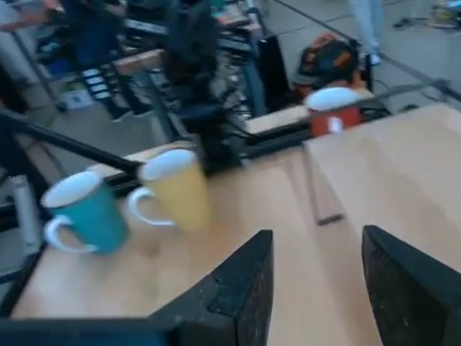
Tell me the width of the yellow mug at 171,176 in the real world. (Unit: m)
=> 0.108
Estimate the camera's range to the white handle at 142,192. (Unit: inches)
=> 20.8
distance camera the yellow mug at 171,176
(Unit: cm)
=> 51.9
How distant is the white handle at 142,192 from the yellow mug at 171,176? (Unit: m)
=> 0.054
